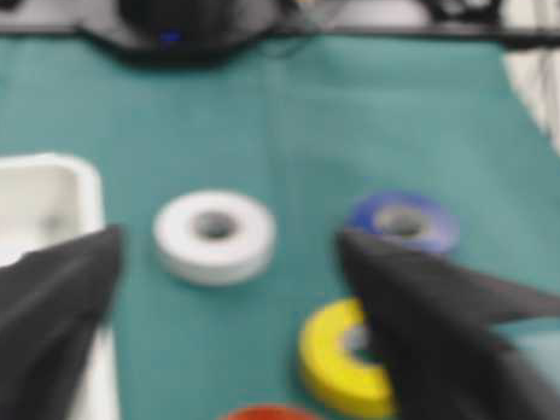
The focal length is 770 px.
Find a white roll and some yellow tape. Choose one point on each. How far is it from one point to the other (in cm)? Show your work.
White roll: at (216, 235), depth ≈ 53.6 cm
Yellow tape: at (350, 384), depth ≈ 42.1 cm
Gap across the image ≈ 10.7 cm
Depth gap = 53.6 − 42.1 = 11.5 cm
Total distance = √(gap across the image² + depth gap²) = √(10.7² + 11.5²) = 15.7 cm
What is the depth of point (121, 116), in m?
0.673
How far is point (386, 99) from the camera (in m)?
0.711
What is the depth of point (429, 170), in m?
0.622
